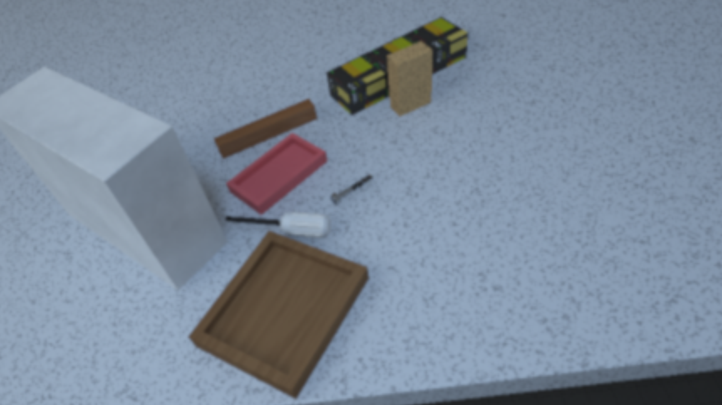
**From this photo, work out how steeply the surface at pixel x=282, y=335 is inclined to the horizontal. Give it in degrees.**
0

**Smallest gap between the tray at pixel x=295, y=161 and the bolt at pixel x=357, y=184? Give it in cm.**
4.0

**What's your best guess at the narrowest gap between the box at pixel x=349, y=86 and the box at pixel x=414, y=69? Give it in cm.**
1.5

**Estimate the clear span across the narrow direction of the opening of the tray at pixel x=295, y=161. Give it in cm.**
3.9

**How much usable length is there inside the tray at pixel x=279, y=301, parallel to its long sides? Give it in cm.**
9.8

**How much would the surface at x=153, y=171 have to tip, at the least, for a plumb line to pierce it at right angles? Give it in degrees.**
90

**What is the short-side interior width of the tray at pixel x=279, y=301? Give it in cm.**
7.9

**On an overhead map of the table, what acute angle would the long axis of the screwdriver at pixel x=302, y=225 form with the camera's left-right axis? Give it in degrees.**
10

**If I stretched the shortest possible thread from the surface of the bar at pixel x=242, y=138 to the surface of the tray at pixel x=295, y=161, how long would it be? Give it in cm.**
2.0

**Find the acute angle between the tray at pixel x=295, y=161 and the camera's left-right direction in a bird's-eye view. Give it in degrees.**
48

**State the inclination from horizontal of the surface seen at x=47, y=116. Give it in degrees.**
0

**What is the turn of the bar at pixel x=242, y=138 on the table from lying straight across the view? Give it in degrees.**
28

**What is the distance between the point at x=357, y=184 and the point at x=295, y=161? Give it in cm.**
7.5

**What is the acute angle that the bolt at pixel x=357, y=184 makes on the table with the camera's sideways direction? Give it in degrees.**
38

